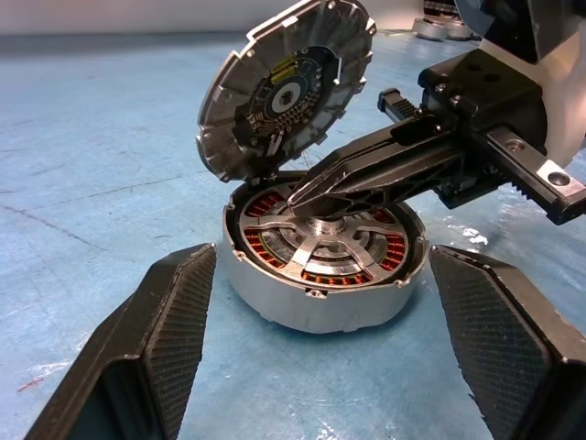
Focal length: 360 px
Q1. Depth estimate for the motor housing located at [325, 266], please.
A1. The range from the camera to the motor housing located at [325, 266] is 15.3 centimeters.

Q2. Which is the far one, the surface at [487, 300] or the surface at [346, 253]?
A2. Checking the surface at [487, 300] against the surface at [346, 253], the farther from the camera turns out to be the surface at [346, 253].

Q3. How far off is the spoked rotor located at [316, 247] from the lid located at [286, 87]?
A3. The real-world distance between the lid located at [286, 87] and the spoked rotor located at [316, 247] is approximately 7.0 centimeters.

